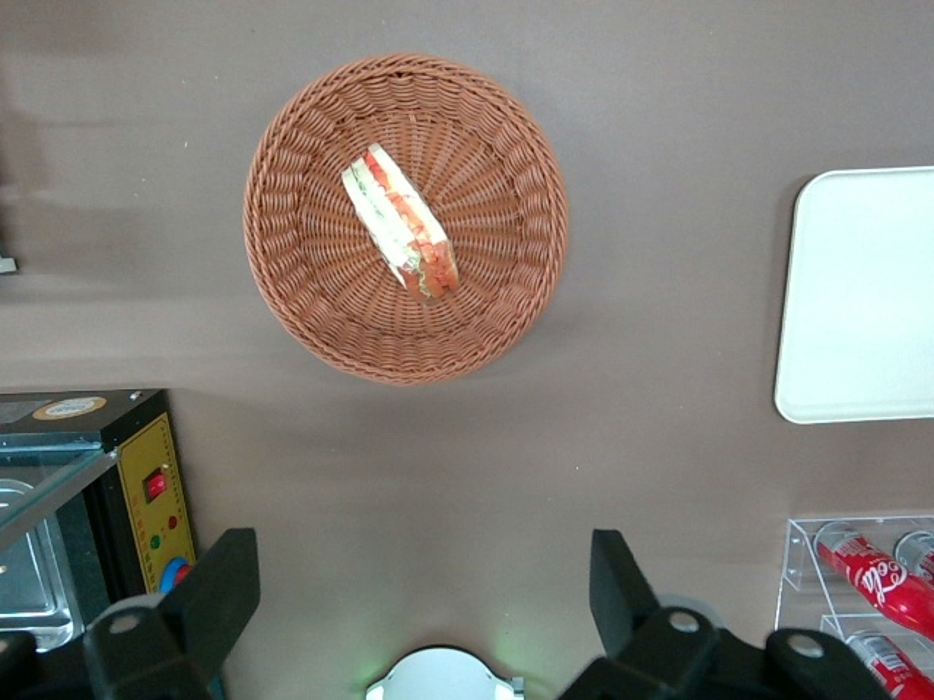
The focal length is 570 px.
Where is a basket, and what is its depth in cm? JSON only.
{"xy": [292, 292], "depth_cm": 54.2}
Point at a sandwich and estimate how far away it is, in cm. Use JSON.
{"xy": [399, 222], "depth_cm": 45.8}
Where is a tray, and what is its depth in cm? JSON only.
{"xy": [860, 292], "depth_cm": 58.3}
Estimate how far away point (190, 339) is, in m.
0.593
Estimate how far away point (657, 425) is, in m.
0.626
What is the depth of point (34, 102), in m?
0.529
